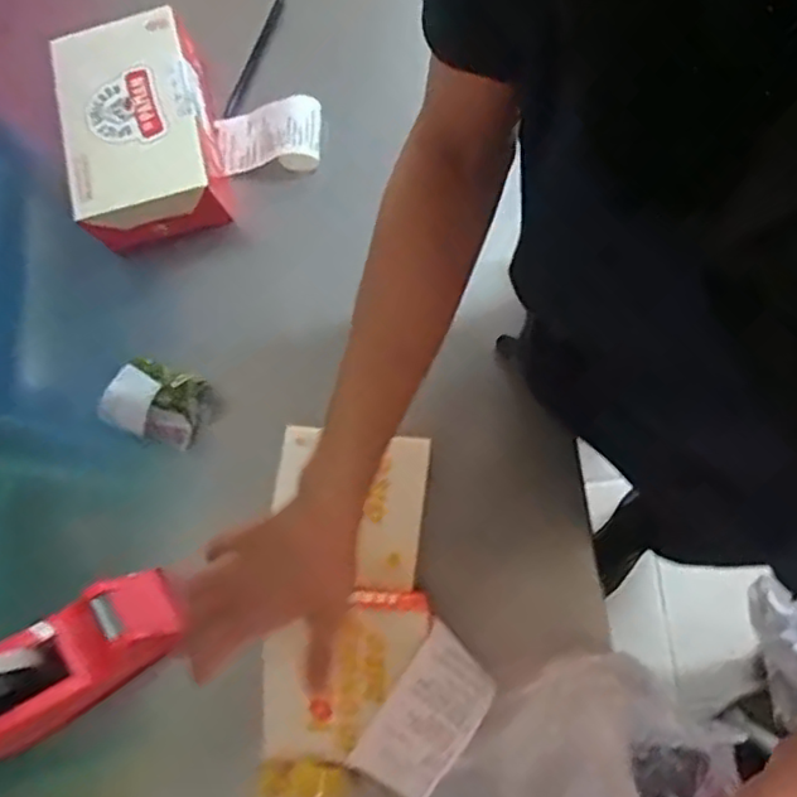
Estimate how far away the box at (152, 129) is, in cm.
61.9
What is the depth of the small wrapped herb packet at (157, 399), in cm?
57.6
